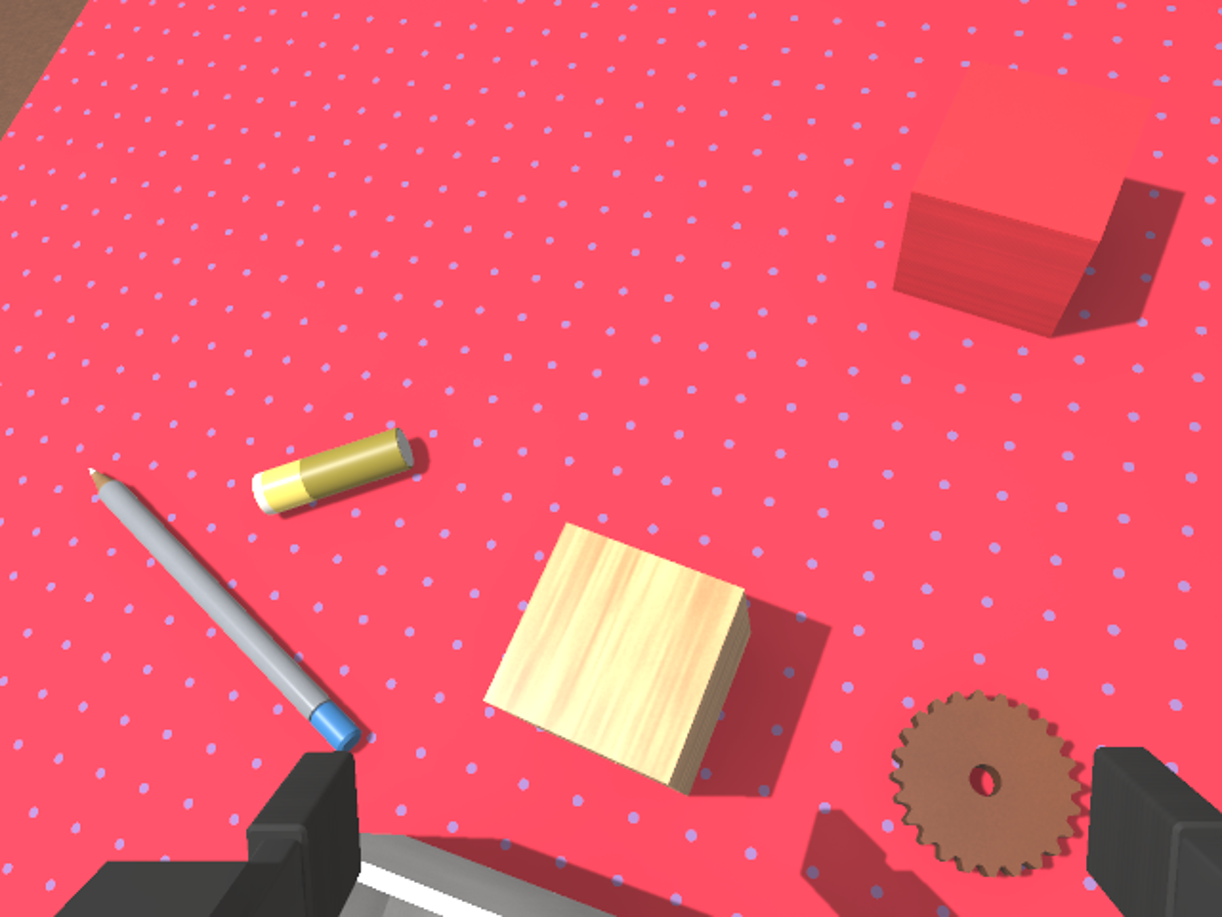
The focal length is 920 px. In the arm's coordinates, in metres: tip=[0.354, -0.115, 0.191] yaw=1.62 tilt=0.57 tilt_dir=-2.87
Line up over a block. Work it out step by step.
Block: at (625, 656)
Spot straight below the gripper: (752, 832)
Error right in the picture ≈ -0.026 m
Error up in the picture ≈ 0.038 m
Picture right, in the arm's axes = (cos(yaw), sin(yaw)) = (cos(1.62), sin(1.62)) = (-0.049, 0.999)
Picture up, in the arm's axes = (-sin(yaw), cos(yaw)) = (-0.999, -0.049)
Move = error right · picture right + error up · picture up = -0.026 · (-0.049, 0.999) + 0.038 · (-0.999, -0.049) = (-0.037, -0.028) m
Target = tip + move = (0.354, -0.115) + (-0.037, -0.028) = (0.317, -0.143) m
Distance to move = √((-0.037)² + (-0.028)²) = 0.046 m
Already lined up (within 0.02 m)? 0.046 ≥ 0.02, so no
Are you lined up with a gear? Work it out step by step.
Gear: at (1016, 793)
Spot straight below the gripper: (752, 832)
Error right in the picture ≈ 0.065 m
Error up in the picture ≈ 0.008 m
Picture right, in the arm's axes = (cos(yaw), sin(yaw)) = (cos(1.62), sin(1.62)) = (-0.049, 0.999)
Picture up, in the arm's axes = (-sin(yaw), cos(yaw)) = (-0.999, -0.049)
Move = error right · picture right + error up · picture up = 0.065 · (-0.049, 0.999) + 0.008 · (-0.999, -0.049) = (-0.011, 0.065) m
Target = tip + move = (0.354, -0.115) + (-0.011, 0.065) = (0.343, -0.050) m
Distance to move = √((-0.011)² + 0.065²) = 0.066 m
Lined up (within 0.02 m)? 0.066 ≥ 0.02, so no
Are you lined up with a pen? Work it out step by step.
Pen: at (230, 616)
Spot straight below the gripper: (752, 832)
Error right in the picture ≈ -0.157 m
Error up in the picture ≈ 0.063 m
Picture right, in the arm's axes = (cos(yaw), sin(yaw)) = (cos(1.62), sin(1.62)) = (-0.049, 0.999)
Picture up, in the arm's axes = (-sin(yaw), cos(yaw)) = (-0.999, -0.049)
Move = error right · picture right + error up · picture up = -0.157 · (-0.049, 0.999) + 0.063 · (-0.999, -0.049) = (-0.055, -0.160) m
Target = tip + move = (0.354, -0.115) + (-0.055, -0.160) = (0.299, -0.275) m
Distance to move = √((-0.055)² + (-0.160)²) = 0.169 m
Lined up (within 0.02 m)? 0.169 ≥ 0.02, so no
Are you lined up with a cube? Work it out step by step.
Cube: at (1016, 195)
Spot straight below the gripper: (752, 832)
Error right in the picture ≈ 0.082 m
Error up in the picture ≈ 0.158 m
Picture right, in the arm's axes = (cos(yaw), sin(yaw)) = (cos(1.62), sin(1.62)) = (-0.049, 0.999)
Picture up, in the arm's axes = (-sin(yaw), cos(yaw)) = (-0.999, -0.049)
Move = error right · picture right + error up · picture up = 0.082 · (-0.049, 0.999) + 0.158 · (-0.999, -0.049) = (-0.162, 0.074) m
Target = tip + move = (0.354, -0.115) + (-0.162, 0.074) = (0.192, -0.041) m
Distance to move = √((-0.162)² + 0.074²) = 0.178 m
Lined up (within 0.02 m)? 0.178 ≥ 0.02, so no
